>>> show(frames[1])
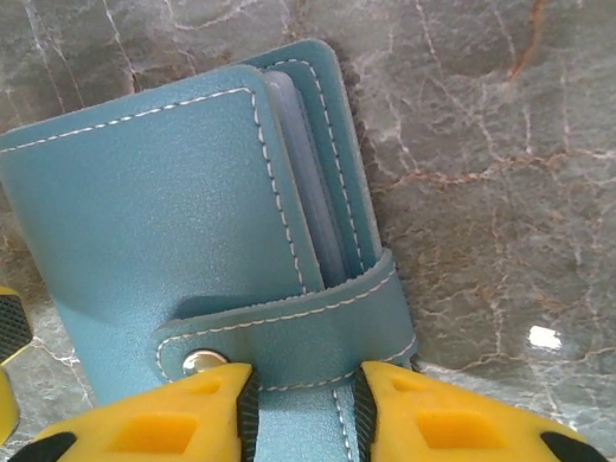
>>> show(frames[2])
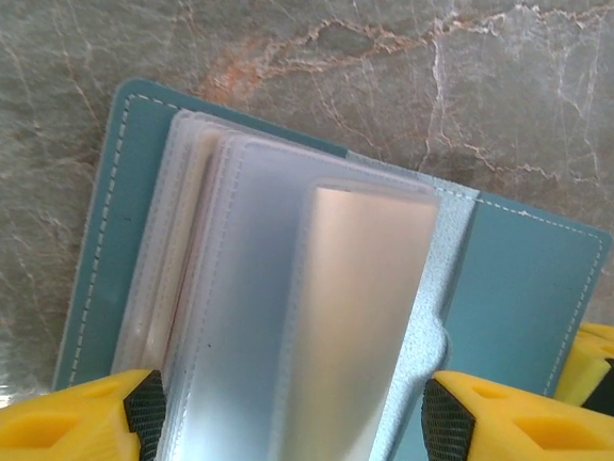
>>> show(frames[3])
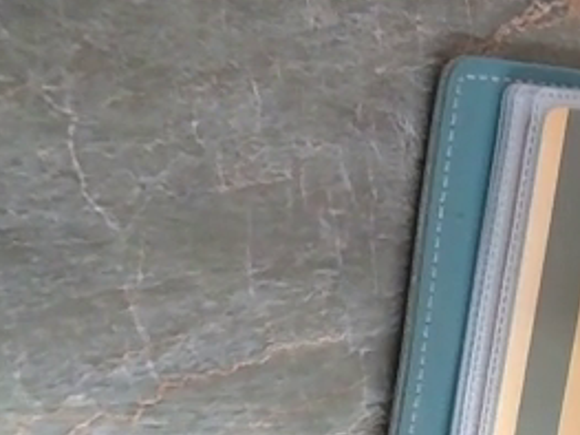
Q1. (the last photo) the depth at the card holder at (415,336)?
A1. 16.7 centimetres

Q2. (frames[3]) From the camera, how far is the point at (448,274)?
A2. 16.7 centimetres

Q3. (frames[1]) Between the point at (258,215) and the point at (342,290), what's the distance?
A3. 2.0 centimetres

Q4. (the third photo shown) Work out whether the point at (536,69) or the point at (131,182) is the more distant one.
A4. the point at (536,69)

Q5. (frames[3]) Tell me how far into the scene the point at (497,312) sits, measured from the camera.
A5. 16.8 centimetres

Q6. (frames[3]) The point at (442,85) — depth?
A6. 15.7 centimetres

